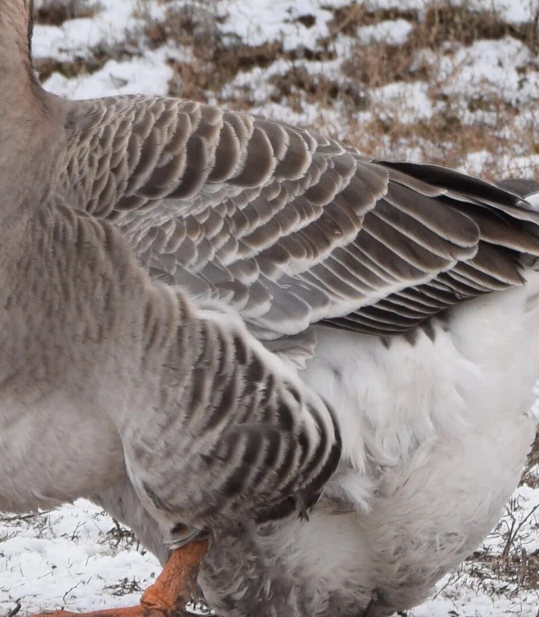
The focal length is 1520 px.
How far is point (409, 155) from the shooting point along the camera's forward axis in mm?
9265

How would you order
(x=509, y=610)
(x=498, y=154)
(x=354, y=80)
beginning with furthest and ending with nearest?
1. (x=354, y=80)
2. (x=498, y=154)
3. (x=509, y=610)

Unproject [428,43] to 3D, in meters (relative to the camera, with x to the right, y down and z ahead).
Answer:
(1.20, -1.99, 11.31)

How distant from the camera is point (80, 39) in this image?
36.7ft

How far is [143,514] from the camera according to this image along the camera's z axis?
3.76m

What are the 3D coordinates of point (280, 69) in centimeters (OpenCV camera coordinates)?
(8, -175, 1103)

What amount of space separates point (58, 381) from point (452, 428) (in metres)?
0.95

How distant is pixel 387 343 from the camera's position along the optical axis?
367 centimetres

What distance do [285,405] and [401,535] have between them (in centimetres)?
56

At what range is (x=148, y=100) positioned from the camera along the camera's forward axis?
3.83m

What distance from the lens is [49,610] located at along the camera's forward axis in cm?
400

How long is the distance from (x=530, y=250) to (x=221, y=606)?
1186 mm

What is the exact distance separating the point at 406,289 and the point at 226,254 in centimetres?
49

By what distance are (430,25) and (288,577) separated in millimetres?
8203

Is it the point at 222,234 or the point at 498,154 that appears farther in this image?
the point at 498,154

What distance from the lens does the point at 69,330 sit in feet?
11.2

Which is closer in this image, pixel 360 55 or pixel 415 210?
pixel 415 210

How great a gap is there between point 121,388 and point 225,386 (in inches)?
9.2

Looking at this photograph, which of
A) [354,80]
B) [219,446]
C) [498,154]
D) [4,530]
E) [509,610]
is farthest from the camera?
[354,80]

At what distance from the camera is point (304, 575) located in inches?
150

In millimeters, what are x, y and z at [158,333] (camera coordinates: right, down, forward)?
(-247, 55, 3368)

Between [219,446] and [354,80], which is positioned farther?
[354,80]

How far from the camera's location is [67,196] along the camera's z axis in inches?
138
